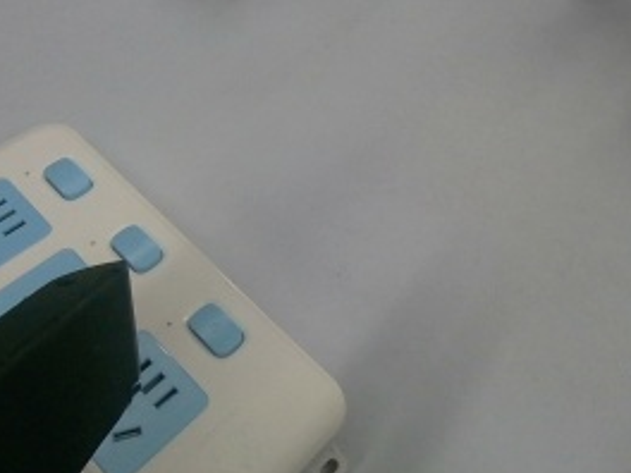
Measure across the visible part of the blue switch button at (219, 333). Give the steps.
Real size ≈ 1.9 cm
Endpoints: (197, 311), (236, 350)
Size in pixels = √((236 - 197)² + (350 - 311)²) = 55 px
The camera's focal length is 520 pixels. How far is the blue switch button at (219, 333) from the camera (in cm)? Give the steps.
Depth = focal length · real size / size in pixels = 520 · 1.9 / 55 = 18.0 cm
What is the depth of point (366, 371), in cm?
20.0
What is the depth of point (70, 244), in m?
0.18
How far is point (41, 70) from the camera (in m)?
0.26
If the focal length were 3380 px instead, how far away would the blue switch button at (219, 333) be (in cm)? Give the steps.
Depth = focal length · real size / size in pixels = 3380 · 1.9 / 55 = 116.8 cm
